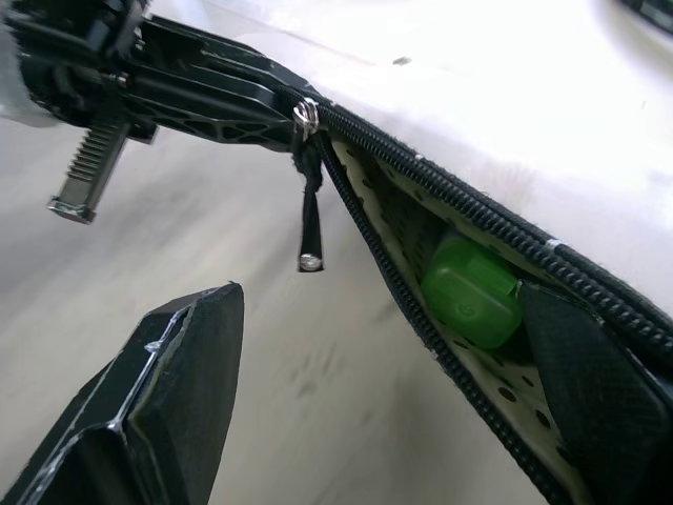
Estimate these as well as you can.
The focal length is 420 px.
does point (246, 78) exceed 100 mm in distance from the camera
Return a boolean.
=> True
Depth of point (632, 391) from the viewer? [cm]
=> ~6.2 cm.
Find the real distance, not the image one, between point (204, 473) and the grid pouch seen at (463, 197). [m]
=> ~0.074 m.
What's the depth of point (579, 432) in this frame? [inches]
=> ~2.9 in.
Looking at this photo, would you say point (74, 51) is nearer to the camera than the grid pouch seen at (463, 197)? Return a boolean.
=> False
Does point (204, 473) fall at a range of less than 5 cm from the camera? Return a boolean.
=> False
